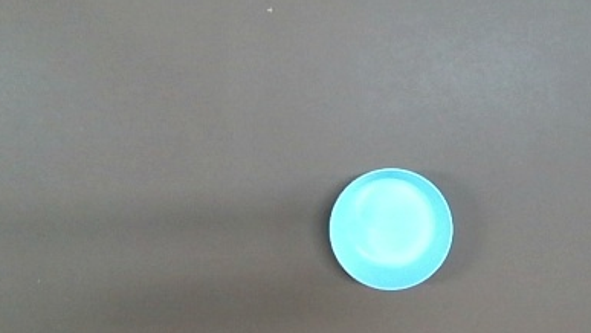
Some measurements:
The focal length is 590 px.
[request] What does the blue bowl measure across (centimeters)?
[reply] 12.5
